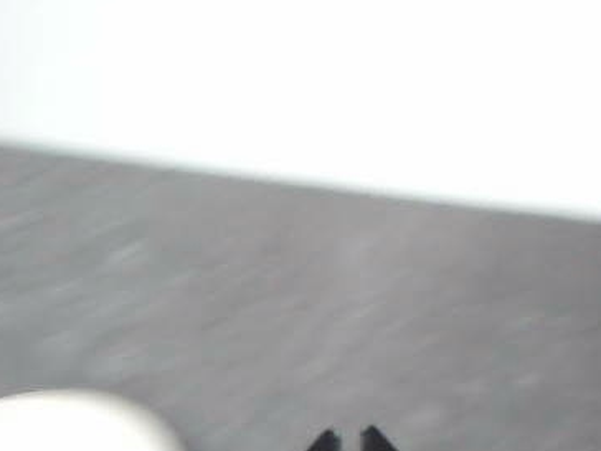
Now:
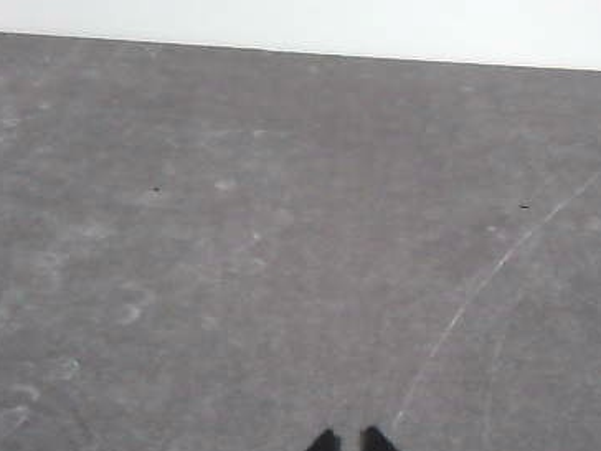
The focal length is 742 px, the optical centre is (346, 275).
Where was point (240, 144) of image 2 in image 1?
[544, 333]
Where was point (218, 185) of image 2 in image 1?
[525, 379]
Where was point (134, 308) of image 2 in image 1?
out of view
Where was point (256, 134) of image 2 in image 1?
[559, 322]
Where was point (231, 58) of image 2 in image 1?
[541, 227]
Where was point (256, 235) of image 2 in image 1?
[554, 439]
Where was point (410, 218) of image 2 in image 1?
out of view
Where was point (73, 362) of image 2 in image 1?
out of view
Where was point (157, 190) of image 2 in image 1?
[476, 379]
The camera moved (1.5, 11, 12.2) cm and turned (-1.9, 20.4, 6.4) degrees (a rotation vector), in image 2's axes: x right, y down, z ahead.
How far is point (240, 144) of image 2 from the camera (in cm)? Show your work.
Same point in image 1: (544, 333)
Lens distortion: small
Corrected for the turn = (544, 333) rotated by (1.9, -20.4, -6.4) degrees = (279, 300)
Shift in y = 300 - 144 = 156 px
Pixels from centre = 300 - 275 = 25 px
Depth = (focal length · move down - pixels from centre · move ahead) / shift = (742 · 11 - 25 · 12.2) / 156 = (8162 - 305) / 156 = 7857 / 156 = 50.4 cm
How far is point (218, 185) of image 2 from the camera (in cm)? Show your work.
Same point in image 1: (525, 379)
Lens distortion: small
Corrected for the turn = (525, 379) rotated by (1.9, -20.4, -6.4) degrees = (266, 346)
Shift in y = 346 - 185 = 161 px
Pixels from centre = 346 - 275 = 71 px
Depth = (focal length · move down - pixels from centre · move ahead) / shift = (742 · 11 - 71 · 12.2) / 161 = (8162 - 866.2) / 161 = 7295.8 / 161 = 45.3 cm
